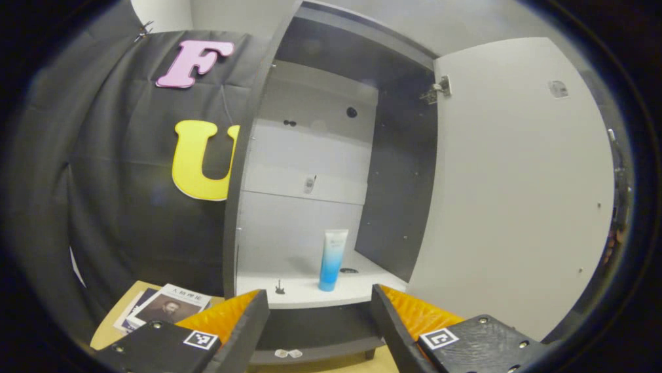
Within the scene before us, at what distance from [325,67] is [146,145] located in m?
0.712

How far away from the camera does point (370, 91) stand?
65.8 centimetres

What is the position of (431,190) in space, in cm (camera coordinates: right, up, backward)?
(21.4, -0.8, -41.0)

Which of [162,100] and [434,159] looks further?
[162,100]

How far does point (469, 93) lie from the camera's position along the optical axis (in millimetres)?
311

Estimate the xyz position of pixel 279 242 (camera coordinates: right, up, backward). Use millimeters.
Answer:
(-145, -184, -567)

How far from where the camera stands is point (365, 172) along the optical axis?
659mm

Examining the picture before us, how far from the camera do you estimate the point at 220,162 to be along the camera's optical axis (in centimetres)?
67.0

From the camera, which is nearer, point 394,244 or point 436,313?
point 436,313

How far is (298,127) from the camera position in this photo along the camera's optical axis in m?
0.570

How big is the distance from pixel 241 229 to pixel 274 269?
0.585ft

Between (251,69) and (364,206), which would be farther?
(251,69)

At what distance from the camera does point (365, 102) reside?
0.652 metres

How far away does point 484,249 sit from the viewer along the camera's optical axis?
256mm

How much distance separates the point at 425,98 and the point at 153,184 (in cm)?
91.3

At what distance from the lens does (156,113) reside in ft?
1.814

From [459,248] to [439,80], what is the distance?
0.413 m

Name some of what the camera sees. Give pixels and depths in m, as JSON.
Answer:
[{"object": "white shelf", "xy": [352, 290], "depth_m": 0.363}, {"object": "cabinet", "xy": [257, 169], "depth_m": 0.530}, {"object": "blue-and-white tube", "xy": [332, 259], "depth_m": 0.345}]
